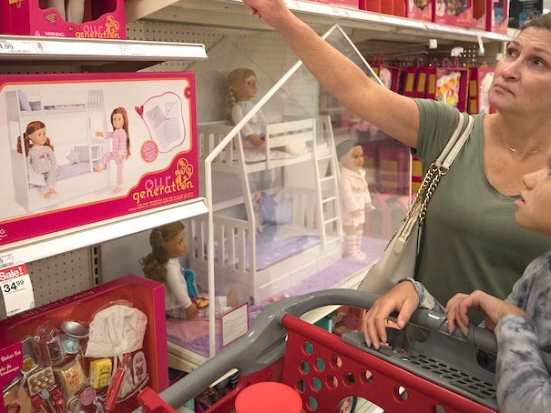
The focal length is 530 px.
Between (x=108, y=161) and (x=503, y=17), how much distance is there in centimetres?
274

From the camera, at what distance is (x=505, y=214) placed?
51.9 inches

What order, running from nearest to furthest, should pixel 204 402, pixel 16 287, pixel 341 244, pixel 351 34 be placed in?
pixel 16 287
pixel 204 402
pixel 341 244
pixel 351 34

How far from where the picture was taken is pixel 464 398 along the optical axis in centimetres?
82

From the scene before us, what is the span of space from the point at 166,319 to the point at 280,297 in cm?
40

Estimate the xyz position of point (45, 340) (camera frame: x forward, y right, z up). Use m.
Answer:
(1.32, -0.56, -0.32)

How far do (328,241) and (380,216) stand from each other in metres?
0.38

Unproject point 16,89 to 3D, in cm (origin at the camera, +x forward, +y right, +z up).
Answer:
(103, -51, 23)

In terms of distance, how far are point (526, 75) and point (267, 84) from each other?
906mm

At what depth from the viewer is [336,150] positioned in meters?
2.07

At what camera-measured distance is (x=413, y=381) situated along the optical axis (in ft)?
2.84

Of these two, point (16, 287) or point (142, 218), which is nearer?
point (16, 287)

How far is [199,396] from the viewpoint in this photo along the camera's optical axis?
5.47 feet

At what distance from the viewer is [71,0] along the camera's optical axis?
4.17 feet

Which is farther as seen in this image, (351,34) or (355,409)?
(351,34)

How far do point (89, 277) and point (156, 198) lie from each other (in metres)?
0.61

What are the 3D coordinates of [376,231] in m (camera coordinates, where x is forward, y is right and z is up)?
(2.34, 0.44, -0.10)

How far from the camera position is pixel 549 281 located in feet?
3.37

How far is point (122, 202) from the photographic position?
4.12 feet

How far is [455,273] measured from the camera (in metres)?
1.42

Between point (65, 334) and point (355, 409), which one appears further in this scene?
point (355, 409)

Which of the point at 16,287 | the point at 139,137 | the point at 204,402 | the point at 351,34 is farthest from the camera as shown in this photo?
the point at 351,34

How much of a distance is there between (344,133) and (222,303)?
83 cm
